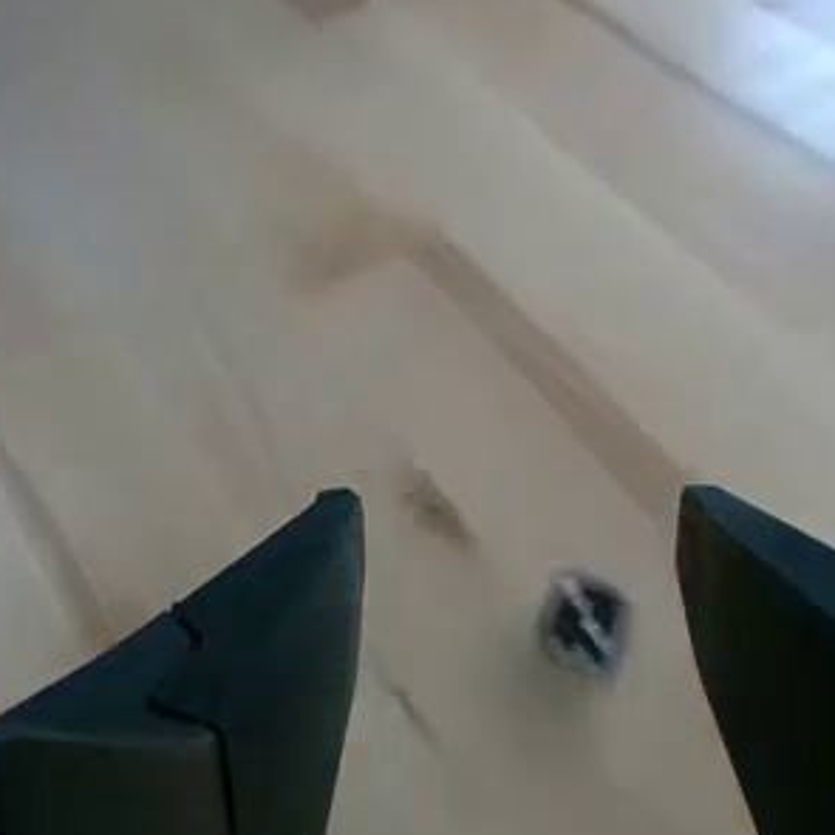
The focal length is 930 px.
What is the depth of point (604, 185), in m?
0.25
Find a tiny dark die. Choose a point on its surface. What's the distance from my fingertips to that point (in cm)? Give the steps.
Where the fingertips would meet: pixel (543, 544), depth: about 10.9 cm
Tiny dark die: pixel (584, 621), depth: about 17.6 cm
Ahead = object depth - fingertip depth = 17.6 - 10.9 = 6.7 cm
Right of the fingertips: about 1.4 cm
Down from the fingertips: about 2.6 cm
Straight-line distance = sqrt(ahead^2 + right^2 + down^2) = sqrt(6.7^2 + 1.4^2 + 2.6^2) = 7.3 cm
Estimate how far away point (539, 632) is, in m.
0.18
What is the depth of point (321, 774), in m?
0.09
